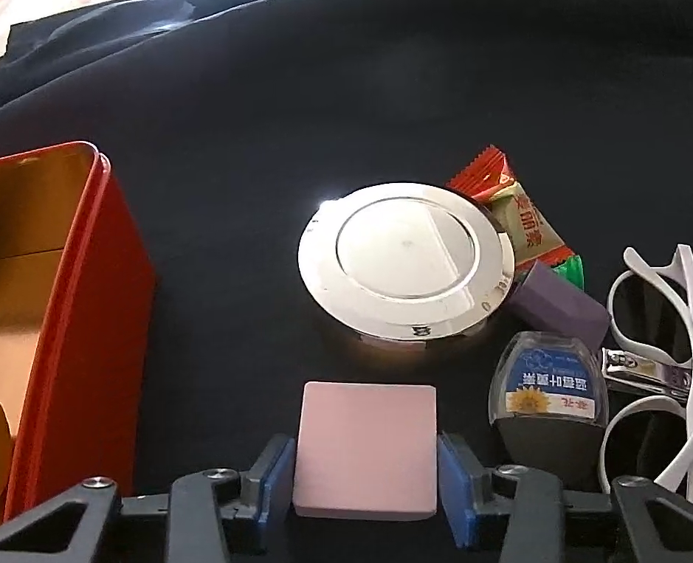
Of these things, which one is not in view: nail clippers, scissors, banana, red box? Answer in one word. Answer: Banana
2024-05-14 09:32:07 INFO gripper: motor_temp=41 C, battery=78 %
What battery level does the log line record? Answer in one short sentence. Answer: The battery level is 78 %.
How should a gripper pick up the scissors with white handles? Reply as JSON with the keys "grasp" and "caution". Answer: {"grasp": "close gently on one of the white handles", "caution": "keep clear of the blades"}
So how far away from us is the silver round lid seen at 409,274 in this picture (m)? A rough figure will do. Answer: 0.18
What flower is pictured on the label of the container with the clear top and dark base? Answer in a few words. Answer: A yellow sunflower-like bloom
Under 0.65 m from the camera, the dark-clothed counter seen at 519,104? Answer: yep
